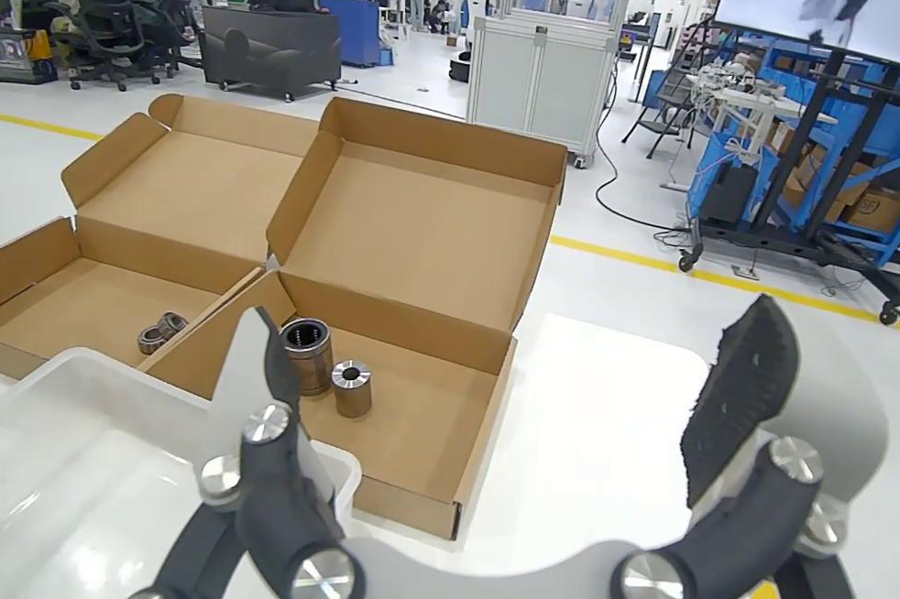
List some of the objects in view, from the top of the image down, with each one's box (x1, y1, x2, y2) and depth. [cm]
1. open cardboard box: [62, 94, 318, 264], 63.9 cm
2. open cardboard box: [156, 99, 566, 539], 54.8 cm
3. metal cylindrical part: [157, 311, 188, 340], 49.0 cm
4. metal cylindrical part: [281, 318, 334, 396], 47.9 cm
5. metal cylindrical part: [137, 325, 167, 355], 49.6 cm
6. metal cylindrical part: [332, 360, 372, 418], 46.0 cm

